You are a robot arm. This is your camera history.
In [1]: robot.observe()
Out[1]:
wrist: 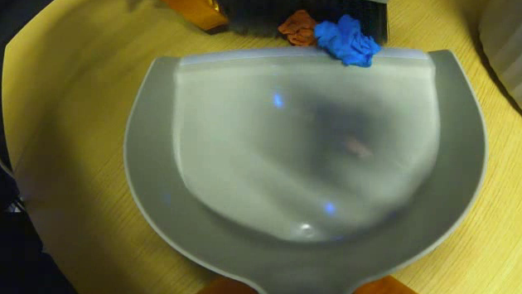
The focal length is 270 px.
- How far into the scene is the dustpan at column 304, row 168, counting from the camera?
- 162 millimetres.
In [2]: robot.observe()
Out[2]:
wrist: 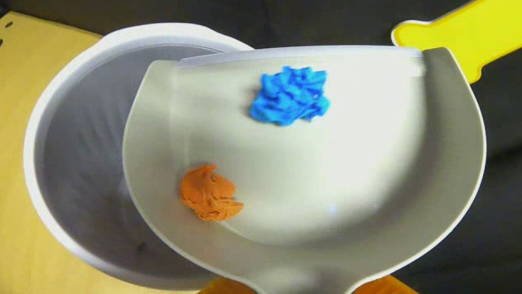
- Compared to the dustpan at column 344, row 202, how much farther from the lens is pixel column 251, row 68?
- Something like 29 millimetres.
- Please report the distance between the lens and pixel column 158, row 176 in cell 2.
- 152 millimetres or so.
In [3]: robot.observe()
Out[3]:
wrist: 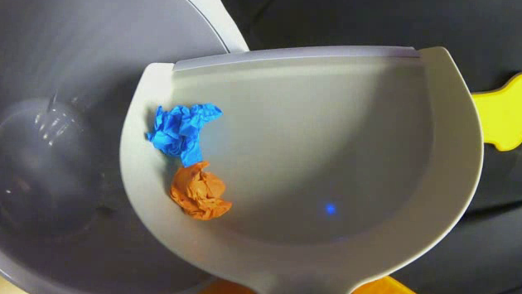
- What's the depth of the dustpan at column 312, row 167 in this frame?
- The camera is 169 millimetres from the dustpan at column 312, row 167.
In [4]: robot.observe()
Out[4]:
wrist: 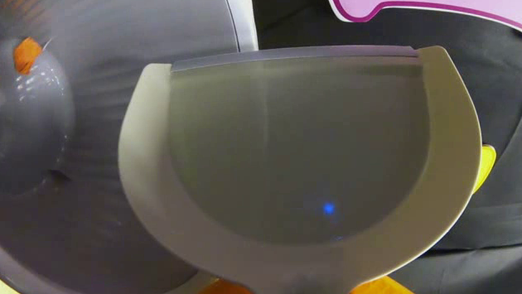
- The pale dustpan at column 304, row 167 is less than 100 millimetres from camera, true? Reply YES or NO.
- NO
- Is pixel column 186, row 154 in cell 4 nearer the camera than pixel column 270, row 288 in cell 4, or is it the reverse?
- Going with pixel column 270, row 288 in cell 4.
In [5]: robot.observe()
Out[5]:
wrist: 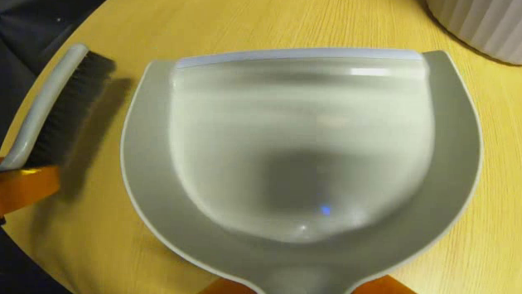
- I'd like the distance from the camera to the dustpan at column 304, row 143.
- Approximately 171 millimetres.
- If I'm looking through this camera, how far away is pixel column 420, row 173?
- 146 millimetres from the camera.
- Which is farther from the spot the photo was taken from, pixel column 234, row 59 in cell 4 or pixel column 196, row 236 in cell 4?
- Pixel column 234, row 59 in cell 4 is more distant.
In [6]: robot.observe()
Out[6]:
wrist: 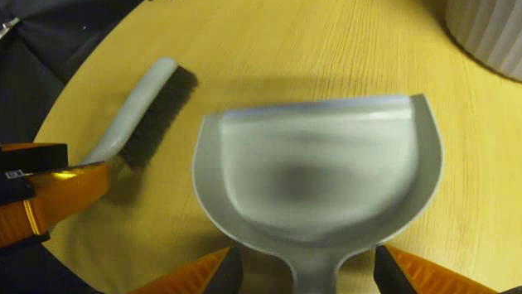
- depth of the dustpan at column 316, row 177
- About 203 millimetres.
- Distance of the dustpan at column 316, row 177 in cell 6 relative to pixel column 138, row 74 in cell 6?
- Just about 316 millimetres.
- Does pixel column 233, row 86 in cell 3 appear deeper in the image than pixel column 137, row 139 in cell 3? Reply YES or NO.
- YES
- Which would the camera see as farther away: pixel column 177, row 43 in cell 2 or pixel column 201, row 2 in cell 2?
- Pixel column 201, row 2 in cell 2, I'd say.
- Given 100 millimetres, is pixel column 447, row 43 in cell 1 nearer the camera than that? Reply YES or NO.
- NO
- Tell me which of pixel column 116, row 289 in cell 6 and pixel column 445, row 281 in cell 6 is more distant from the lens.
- Pixel column 116, row 289 in cell 6 is more distant.
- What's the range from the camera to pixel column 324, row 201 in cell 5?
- About 157 millimetres.
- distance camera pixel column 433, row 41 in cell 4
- About 260 millimetres from the camera.
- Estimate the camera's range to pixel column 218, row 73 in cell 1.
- Approximately 186 millimetres.
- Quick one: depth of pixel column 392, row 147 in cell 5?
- Roughly 156 millimetres.
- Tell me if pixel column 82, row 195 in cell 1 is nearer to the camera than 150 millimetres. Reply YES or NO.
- NO
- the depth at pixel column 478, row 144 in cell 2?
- About 112 millimetres from the camera.
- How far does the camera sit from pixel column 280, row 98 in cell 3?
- About 179 millimetres.
